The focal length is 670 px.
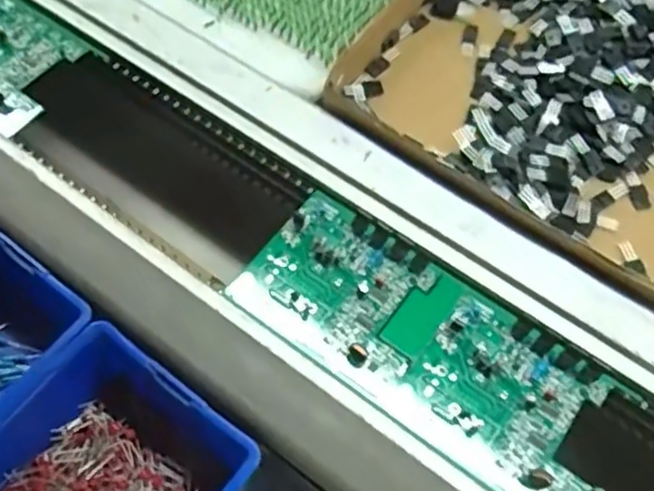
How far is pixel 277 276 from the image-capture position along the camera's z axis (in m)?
0.40

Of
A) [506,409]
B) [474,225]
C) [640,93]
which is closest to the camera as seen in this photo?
[506,409]

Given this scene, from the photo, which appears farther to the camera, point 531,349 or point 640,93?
point 640,93

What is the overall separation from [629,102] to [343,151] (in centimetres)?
19.3

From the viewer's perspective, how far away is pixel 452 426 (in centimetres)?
36.5

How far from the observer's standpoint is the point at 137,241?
1.302 ft

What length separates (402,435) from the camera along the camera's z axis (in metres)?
0.35

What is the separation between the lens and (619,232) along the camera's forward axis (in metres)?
0.44

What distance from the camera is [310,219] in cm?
41.7

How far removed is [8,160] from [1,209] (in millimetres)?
32

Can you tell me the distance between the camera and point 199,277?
15.38 inches

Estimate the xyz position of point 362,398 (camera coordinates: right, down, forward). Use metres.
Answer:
(0.019, 0.083, 0.363)

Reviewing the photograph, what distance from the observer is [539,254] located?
41.6 cm

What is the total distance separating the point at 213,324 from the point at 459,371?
14.1 centimetres

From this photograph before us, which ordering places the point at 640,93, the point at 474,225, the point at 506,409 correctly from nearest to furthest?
the point at 506,409
the point at 474,225
the point at 640,93

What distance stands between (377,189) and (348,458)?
6.83 inches

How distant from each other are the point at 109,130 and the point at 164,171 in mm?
51

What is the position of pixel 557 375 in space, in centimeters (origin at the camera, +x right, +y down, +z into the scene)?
(12.8, 7.3, 38.7)

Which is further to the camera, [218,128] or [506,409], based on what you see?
[218,128]

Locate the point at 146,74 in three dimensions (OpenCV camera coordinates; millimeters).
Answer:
(-128, -121, 464)

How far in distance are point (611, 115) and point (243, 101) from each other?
0.796 ft

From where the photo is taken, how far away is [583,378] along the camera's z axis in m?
0.38

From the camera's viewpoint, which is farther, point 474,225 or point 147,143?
point 147,143
